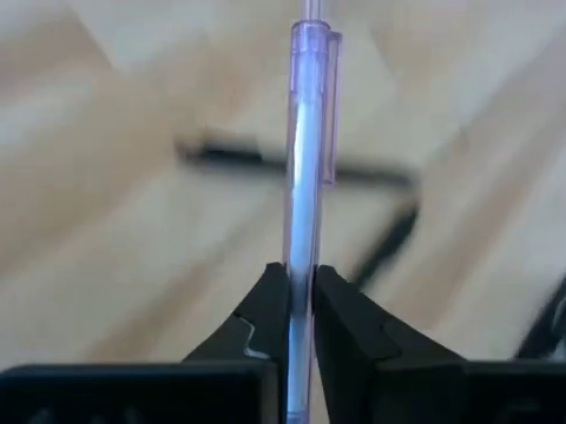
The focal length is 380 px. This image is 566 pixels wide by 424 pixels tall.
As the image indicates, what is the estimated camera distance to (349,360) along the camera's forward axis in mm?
65

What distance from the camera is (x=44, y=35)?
0.159 m

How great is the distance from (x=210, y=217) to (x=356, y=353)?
131 mm

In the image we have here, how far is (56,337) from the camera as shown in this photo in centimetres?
15.3

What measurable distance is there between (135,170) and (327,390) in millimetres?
131

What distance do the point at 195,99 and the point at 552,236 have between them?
268 mm

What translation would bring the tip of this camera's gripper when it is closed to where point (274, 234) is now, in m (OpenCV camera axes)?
(-0.010, -0.009, 0.085)

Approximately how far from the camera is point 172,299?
17.3 cm

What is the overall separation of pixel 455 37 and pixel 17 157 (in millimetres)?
267

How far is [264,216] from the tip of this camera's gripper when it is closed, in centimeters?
8.7

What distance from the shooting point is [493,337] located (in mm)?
252

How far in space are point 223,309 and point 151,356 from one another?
38mm

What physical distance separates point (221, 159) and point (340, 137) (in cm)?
7.1

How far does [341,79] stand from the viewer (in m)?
0.219

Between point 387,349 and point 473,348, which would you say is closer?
point 387,349

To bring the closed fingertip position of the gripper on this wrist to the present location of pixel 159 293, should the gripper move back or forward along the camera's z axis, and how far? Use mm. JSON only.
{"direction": "forward", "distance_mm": 61}

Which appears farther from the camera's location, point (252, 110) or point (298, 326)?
point (252, 110)

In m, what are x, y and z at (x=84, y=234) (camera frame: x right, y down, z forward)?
(-0.086, 0.010, 0.160)

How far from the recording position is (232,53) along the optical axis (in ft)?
0.636

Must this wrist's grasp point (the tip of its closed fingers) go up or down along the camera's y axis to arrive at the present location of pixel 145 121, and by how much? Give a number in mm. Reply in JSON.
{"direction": "up", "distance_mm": 62}

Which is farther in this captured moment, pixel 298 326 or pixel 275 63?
pixel 275 63

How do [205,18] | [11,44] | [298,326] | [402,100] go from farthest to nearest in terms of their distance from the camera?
[402,100], [205,18], [11,44], [298,326]

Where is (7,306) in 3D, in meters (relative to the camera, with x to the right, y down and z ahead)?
(-0.111, 0.038, 0.147)

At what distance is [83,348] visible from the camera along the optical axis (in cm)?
15.6

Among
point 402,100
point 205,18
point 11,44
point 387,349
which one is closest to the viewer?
point 387,349

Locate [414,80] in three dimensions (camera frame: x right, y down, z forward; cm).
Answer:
(8.1, -8.2, 24.2)

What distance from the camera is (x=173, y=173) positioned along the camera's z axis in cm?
17.7
